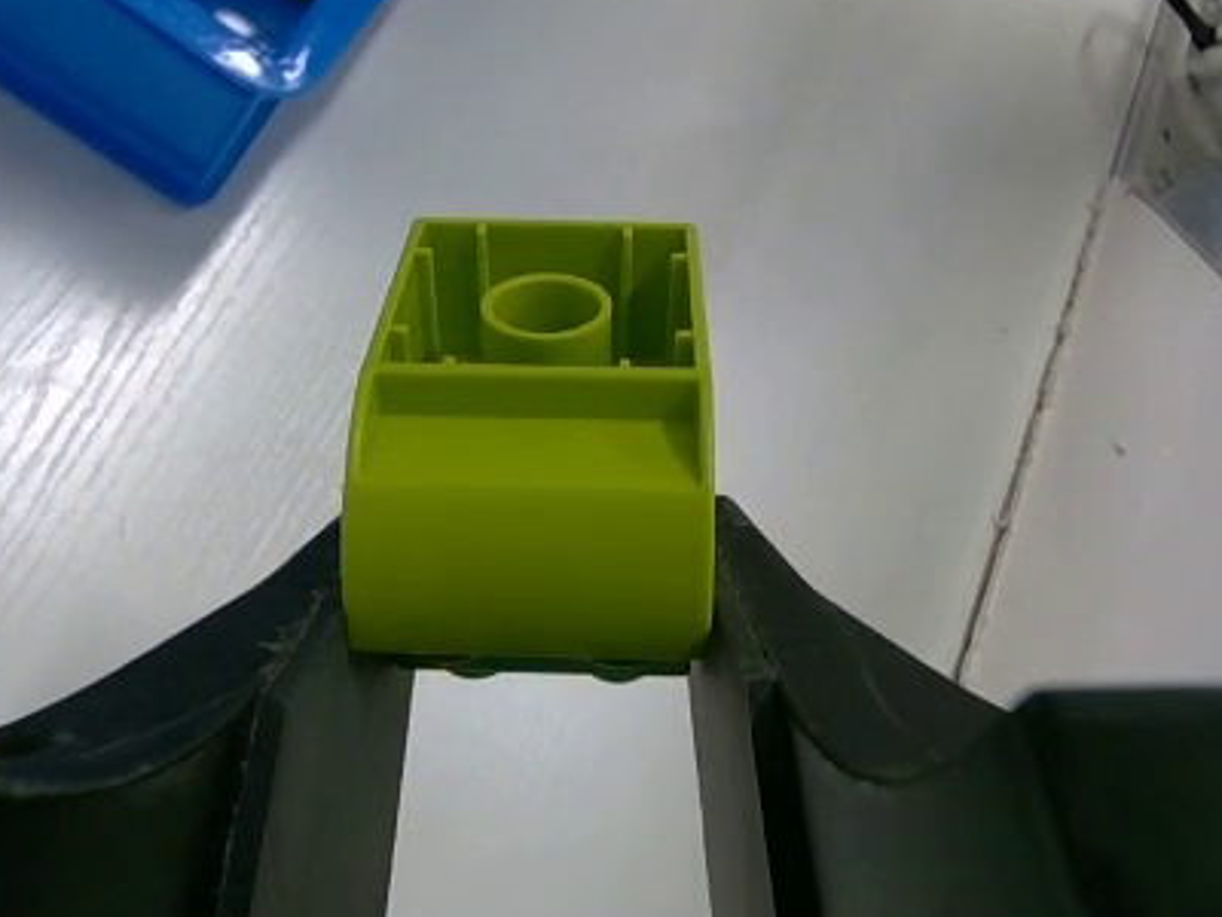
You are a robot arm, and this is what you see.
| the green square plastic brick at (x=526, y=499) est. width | 3.1 centimetres. |
